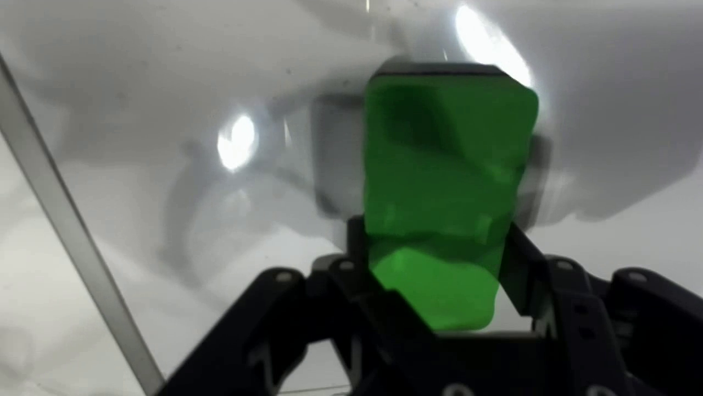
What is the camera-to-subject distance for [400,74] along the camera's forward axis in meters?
0.14

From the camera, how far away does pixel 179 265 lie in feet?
0.61

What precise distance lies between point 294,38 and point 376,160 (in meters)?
0.05

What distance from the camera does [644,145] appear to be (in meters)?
0.16

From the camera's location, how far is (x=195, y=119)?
154mm

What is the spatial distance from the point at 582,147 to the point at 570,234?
4.0cm

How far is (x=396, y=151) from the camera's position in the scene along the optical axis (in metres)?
0.14

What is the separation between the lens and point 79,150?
16.1cm

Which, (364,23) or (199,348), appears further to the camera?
(364,23)

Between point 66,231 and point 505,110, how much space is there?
0.19m

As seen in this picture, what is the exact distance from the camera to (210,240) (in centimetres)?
17.9

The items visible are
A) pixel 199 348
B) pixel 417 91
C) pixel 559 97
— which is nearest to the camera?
pixel 199 348

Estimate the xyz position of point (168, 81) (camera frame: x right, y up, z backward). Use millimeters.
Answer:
(-68, 43, -147)

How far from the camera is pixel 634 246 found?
0.580ft

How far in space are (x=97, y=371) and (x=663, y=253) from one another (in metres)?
0.29

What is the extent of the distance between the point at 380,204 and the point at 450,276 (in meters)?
0.04

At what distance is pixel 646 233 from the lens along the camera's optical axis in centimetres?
17.4

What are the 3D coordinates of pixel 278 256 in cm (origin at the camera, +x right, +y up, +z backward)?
(-3.5, -2.5, -18.2)

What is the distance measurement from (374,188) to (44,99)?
12.9 centimetres

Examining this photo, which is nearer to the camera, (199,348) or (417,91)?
(199,348)

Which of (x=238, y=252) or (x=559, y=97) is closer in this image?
(x=559, y=97)

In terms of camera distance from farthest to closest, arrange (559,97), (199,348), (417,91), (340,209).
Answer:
(340,209) > (559,97) > (417,91) > (199,348)

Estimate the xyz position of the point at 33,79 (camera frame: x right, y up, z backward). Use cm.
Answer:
(-11.9, 4.4, -14.9)
